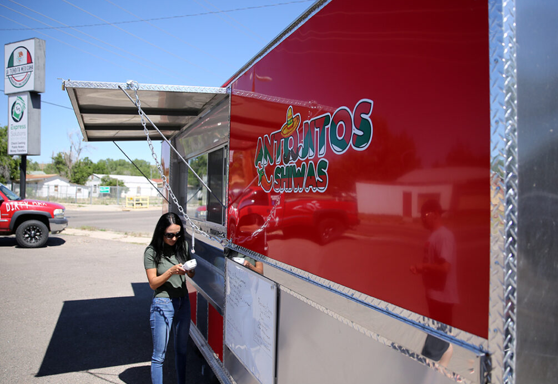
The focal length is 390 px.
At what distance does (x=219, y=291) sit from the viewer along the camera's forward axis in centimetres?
369

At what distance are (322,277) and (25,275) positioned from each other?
8.43 m

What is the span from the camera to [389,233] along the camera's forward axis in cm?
140

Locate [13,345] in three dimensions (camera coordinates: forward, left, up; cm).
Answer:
(467, 315, -182)

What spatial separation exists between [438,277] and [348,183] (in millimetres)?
574

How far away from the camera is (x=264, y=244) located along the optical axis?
2.48 m

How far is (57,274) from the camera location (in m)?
8.37

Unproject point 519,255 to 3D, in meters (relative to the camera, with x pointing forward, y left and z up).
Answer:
(1.03, -0.63, -0.17)

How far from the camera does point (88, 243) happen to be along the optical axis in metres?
12.7

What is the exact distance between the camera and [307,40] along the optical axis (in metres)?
2.06

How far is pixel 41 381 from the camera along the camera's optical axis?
3828 mm

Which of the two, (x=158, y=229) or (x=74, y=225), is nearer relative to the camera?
(x=158, y=229)

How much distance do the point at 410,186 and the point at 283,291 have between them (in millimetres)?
1162

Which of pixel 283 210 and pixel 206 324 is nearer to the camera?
pixel 283 210

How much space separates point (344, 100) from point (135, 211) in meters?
29.8

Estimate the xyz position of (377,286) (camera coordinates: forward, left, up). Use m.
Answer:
(1.45, -0.37, -0.35)

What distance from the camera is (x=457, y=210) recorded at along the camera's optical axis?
3.77 ft

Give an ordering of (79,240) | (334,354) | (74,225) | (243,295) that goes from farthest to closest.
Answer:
1. (74,225)
2. (79,240)
3. (243,295)
4. (334,354)

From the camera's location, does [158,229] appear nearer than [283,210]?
No

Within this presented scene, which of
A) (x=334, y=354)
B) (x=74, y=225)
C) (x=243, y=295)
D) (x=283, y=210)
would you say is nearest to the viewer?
(x=334, y=354)

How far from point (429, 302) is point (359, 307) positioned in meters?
0.37

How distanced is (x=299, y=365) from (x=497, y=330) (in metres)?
1.23

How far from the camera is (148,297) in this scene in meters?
6.92
